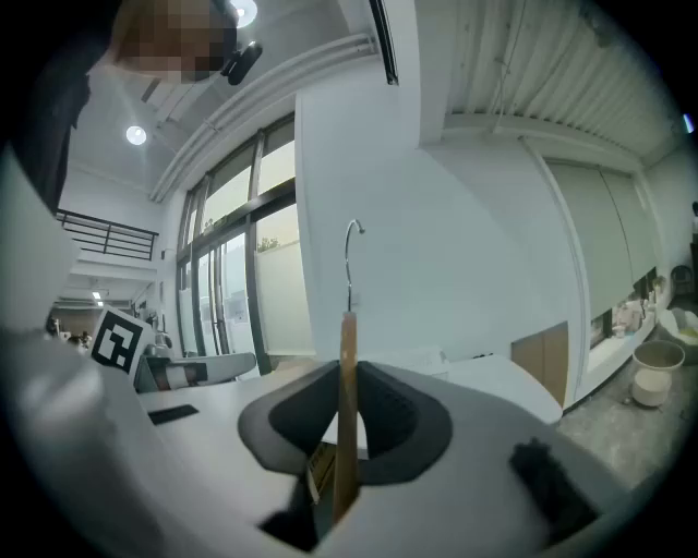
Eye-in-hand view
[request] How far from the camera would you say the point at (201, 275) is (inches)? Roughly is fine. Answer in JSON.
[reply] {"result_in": 88}
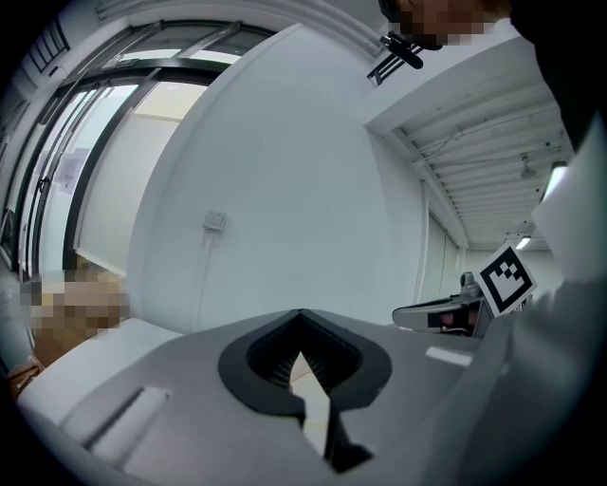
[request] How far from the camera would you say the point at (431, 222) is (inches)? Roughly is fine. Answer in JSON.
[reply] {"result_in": 81}
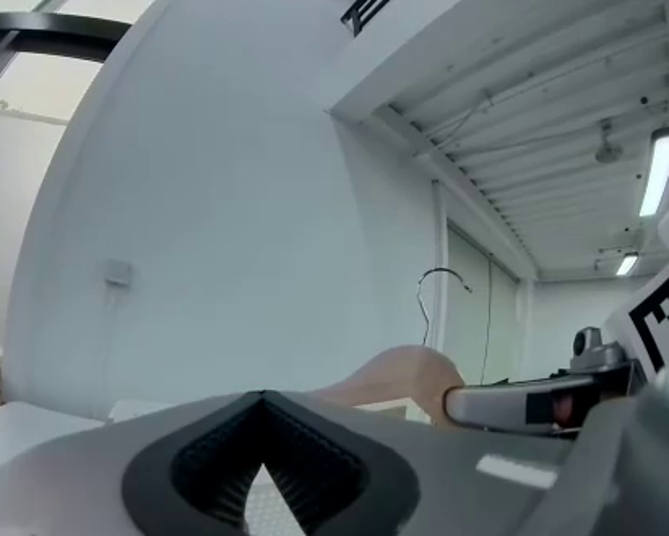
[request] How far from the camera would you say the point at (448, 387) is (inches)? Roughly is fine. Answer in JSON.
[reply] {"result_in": 7}
